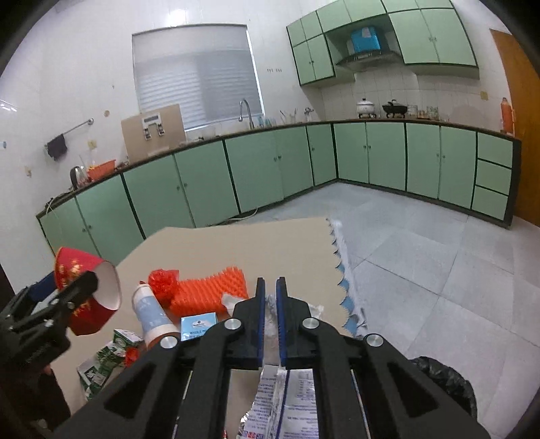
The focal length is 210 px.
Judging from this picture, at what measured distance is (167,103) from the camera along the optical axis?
64.41 inches

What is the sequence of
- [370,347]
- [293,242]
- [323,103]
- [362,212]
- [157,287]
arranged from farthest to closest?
[323,103], [362,212], [293,242], [157,287], [370,347]

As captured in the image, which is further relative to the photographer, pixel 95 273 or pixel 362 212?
pixel 362 212

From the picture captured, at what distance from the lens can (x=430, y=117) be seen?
1.26m

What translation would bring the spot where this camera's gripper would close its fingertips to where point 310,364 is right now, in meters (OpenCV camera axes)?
(0.015, 0.016, -0.061)

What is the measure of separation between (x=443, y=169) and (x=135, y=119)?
2691 millimetres

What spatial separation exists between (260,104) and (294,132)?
0.70 m

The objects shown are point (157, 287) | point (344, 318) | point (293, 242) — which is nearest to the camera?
point (344, 318)

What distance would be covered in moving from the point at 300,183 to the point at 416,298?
166.1 centimetres

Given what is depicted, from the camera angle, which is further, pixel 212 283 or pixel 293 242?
pixel 293 242

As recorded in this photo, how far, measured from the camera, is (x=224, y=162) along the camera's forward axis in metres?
1.65

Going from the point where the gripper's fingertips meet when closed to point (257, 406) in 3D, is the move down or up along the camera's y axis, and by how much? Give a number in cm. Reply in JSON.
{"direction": "down", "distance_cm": 12.9}

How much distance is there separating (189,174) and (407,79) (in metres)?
2.55

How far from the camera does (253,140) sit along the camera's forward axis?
172.0cm

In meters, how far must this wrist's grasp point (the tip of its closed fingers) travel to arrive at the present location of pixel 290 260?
0.23

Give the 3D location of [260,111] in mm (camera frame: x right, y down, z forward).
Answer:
(-131, -1436, 2217)

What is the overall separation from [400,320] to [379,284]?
24.4cm

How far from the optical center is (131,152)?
53.83 inches

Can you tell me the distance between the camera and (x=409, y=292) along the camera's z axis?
0.80 metres

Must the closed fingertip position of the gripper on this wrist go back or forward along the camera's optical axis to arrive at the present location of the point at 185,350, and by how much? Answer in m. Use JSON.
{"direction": "back", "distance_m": 0.061}

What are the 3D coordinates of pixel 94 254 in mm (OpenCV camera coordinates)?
(-1426, 191, 1220)

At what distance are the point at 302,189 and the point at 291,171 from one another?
0.823 ft

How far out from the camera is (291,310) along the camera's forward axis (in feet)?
0.31

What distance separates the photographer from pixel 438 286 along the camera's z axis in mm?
755

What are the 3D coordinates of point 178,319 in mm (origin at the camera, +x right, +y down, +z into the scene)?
(-134, 129, 259)

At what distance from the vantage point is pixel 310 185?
2.24 meters

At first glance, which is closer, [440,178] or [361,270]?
[361,270]
